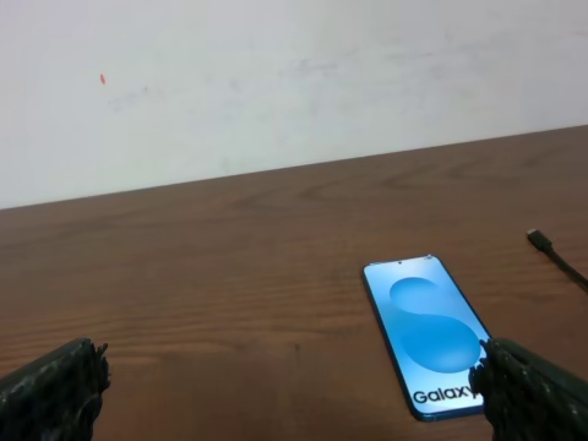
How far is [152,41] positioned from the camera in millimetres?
533

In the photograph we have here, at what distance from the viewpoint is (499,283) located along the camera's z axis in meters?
0.355

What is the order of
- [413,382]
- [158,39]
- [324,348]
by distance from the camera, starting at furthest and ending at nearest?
[158,39], [324,348], [413,382]

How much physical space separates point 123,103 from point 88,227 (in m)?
0.183

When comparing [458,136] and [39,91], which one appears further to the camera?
[458,136]

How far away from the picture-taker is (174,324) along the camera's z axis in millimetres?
356

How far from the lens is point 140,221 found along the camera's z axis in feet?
1.741

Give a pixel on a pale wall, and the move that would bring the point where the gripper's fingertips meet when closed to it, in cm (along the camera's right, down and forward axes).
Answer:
(259, 85), offset (-4.8, -22.9, 47.6)

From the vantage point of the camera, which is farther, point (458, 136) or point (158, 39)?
point (458, 136)

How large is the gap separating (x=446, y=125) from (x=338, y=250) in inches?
13.08

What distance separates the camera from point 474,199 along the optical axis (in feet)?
1.594

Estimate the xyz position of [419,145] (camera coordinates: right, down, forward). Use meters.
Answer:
(0.200, -0.120, 0.638)

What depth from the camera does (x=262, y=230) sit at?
474mm

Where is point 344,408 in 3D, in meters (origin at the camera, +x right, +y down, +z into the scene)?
(0.034, 0.127, 0.269)

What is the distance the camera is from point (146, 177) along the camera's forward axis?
0.620m

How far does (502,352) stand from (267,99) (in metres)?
0.544

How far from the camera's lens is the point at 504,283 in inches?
13.94

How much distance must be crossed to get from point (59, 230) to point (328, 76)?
433 mm
